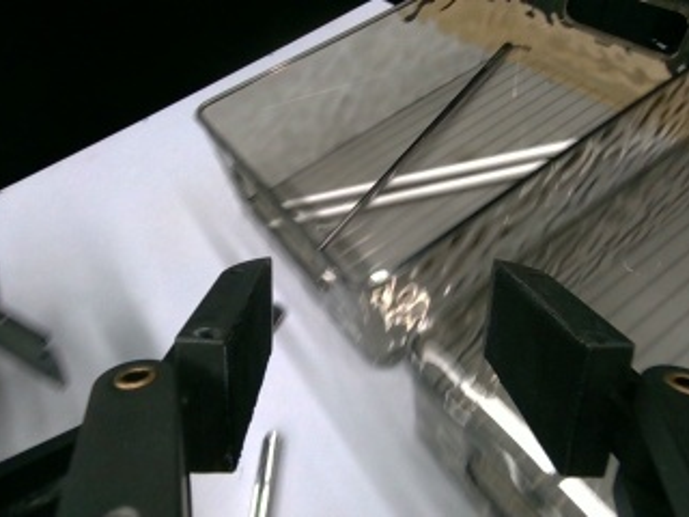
Prompt: Seen from the camera, which is farther off, the surface at (612, 169) or the surface at (386, 285)?
Response: The surface at (612, 169).

Prompt: How far away from the viewer does the surface at (433, 33) sit?
Response: Around 12.4 in.

Prompt: How far does the surface at (636, 93) lie from the point of view of this shot?
Response: Around 12.1 in.

